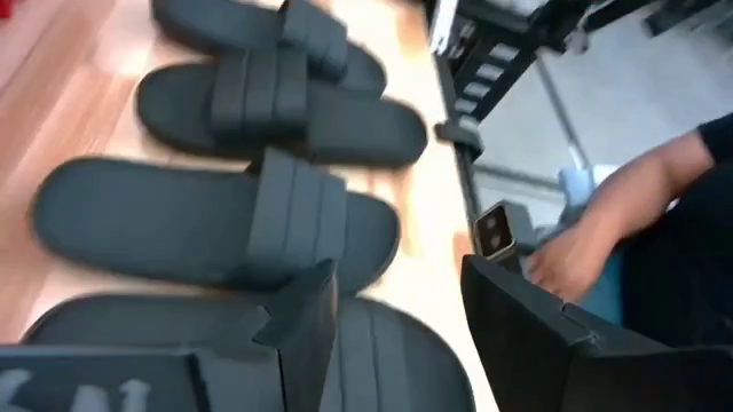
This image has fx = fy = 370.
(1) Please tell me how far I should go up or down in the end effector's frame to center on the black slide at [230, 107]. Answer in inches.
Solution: 1.3 inches up.
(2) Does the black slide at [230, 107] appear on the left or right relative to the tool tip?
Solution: Left.
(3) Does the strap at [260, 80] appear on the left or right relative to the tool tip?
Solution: Left.
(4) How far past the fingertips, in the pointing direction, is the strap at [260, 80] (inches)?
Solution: 8.7 inches.
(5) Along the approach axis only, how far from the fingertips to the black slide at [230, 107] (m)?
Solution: 0.202 metres.
